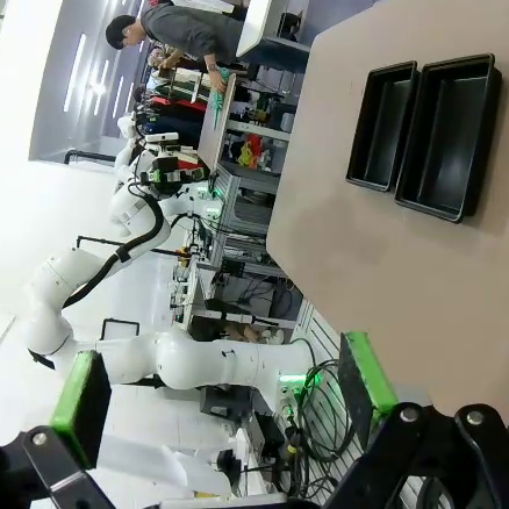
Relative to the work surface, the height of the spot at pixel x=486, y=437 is 251 millimeters.
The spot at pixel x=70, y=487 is 346 millimeters above the work surface.
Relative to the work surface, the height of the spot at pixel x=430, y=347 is 0 millimeters.
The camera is 337 millimeters above the work surface.
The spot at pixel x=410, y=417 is 266 millimeters above the work surface.
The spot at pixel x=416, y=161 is 17 millimeters above the work surface.
